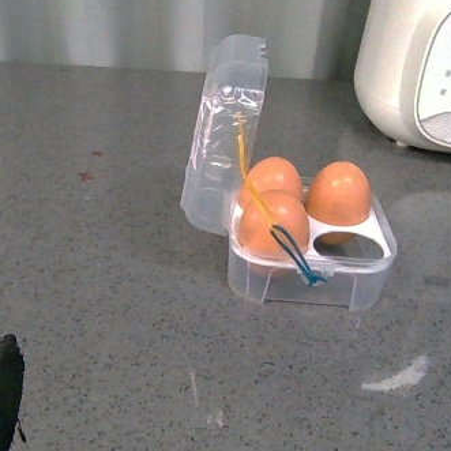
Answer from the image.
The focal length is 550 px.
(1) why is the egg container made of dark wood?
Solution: it isn't wood, it's clear plastic with a white tray inside.
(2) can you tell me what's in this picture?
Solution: an open clear plastic egg holder with three brown eggs sits on a speckled grey surface, with part of a white rounded appliance at the upper right.
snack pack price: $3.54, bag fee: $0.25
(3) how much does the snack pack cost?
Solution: $3.54
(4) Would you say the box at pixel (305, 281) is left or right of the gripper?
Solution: I'm going with right.
